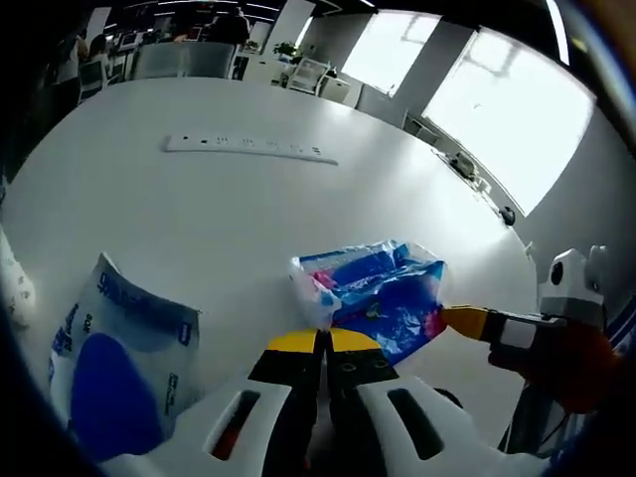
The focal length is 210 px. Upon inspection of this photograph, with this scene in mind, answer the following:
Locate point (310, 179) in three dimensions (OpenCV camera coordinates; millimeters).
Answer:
(-19, -81, 288)

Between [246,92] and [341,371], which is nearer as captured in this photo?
[341,371]

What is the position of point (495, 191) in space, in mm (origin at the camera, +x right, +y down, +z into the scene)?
(1802, -480, 1627)

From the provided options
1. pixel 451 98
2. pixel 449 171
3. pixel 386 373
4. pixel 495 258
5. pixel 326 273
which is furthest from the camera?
pixel 451 98

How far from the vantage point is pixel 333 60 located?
11.134 ft

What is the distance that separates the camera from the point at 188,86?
0.399 metres

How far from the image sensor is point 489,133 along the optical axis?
157.7 centimetres

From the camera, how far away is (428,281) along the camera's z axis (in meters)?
0.160

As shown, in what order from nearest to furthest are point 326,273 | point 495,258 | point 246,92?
1. point 326,273
2. point 495,258
3. point 246,92

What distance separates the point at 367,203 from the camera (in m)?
0.307

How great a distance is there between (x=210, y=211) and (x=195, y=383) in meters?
0.153

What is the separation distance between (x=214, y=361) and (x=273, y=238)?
0.398 feet

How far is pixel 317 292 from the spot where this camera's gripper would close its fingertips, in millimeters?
16

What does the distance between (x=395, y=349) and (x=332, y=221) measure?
0.158 metres

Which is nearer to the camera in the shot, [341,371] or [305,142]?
[341,371]

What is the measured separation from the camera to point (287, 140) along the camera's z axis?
34.4 centimetres

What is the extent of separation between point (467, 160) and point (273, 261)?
1529 millimetres

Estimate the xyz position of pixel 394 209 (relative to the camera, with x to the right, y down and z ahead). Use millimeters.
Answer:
(116, -46, 332)

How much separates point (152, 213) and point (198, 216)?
0.050 m

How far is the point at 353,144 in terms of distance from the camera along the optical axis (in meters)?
0.468

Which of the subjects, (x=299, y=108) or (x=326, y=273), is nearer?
(x=326, y=273)

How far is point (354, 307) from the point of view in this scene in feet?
0.427

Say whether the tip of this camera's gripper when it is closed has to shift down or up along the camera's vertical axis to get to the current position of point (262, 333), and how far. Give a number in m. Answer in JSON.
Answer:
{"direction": "down", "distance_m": 0.018}

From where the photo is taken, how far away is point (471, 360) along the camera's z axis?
186 millimetres

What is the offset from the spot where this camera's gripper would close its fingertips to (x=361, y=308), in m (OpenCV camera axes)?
(0.027, -0.003, 0.009)

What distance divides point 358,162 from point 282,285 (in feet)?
1.042

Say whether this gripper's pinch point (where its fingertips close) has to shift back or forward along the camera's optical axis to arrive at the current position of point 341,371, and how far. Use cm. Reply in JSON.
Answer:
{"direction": "back", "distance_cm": 5.3}
